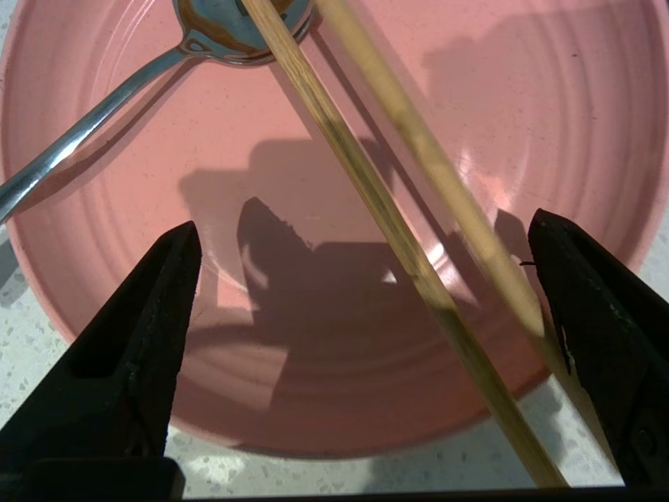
1. Find the distance between point (46, 118) and the pink plate near (133, 97). Measure in centimetres. Answer in a sentence.
It comes to 3.0 cm.
2. Please tell me the depth of the pink plate near (133, 97) as seen from the camera. Measure in centimetres. Tell me briefly.
Roughly 17.0 cm from the viewpoint.
3. How far is point (46, 118) from me, looking through this camera, in centimetres? Tell me briefly.
Roughly 16.0 cm.
